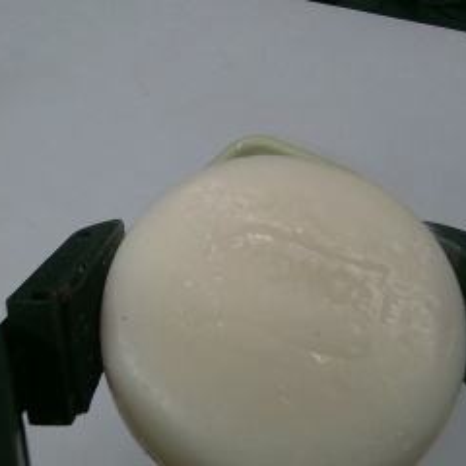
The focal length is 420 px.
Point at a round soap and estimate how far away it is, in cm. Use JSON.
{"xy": [284, 317], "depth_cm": 6.8}
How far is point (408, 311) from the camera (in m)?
0.07
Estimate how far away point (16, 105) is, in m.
0.34
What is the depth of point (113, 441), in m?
0.18
